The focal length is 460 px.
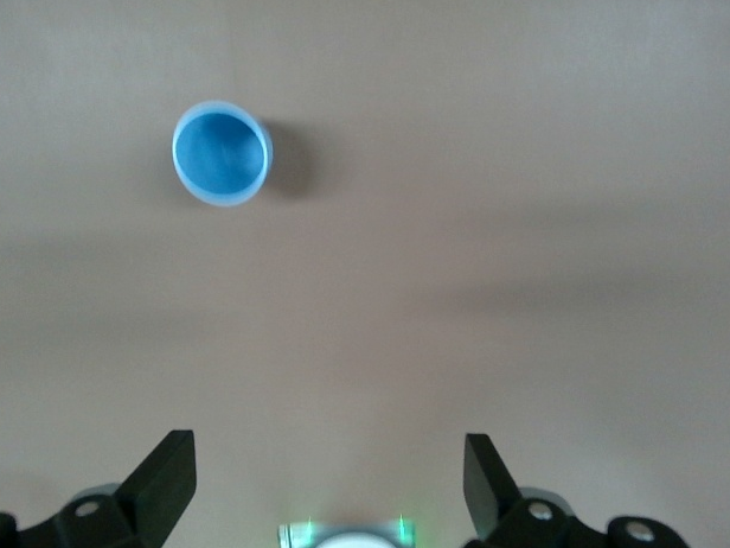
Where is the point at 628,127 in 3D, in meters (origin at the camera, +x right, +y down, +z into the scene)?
(0.274, -0.152, 0.472)

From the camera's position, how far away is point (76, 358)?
55.0 cm

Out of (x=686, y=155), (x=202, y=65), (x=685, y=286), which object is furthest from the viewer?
(x=685, y=286)

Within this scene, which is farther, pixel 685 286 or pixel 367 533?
pixel 367 533

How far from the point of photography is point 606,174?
48.7 centimetres

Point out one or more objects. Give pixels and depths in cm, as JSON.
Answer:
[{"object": "cup", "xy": [221, 152], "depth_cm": 47.1}]

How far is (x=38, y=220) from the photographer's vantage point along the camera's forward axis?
0.496m

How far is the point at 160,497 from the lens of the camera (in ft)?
0.405

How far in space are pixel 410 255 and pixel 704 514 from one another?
57.0 centimetres

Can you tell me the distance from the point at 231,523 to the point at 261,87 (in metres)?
0.572

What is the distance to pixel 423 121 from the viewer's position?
468 millimetres

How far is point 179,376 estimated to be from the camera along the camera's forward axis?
0.560 meters

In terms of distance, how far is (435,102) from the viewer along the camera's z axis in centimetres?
46.2

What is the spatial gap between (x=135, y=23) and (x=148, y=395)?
417 millimetres

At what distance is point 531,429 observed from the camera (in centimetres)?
59.1

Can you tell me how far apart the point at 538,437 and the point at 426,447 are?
0.147 metres

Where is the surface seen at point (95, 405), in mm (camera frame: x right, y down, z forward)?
(-339, 165, 572)

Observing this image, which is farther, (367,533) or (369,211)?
(367,533)
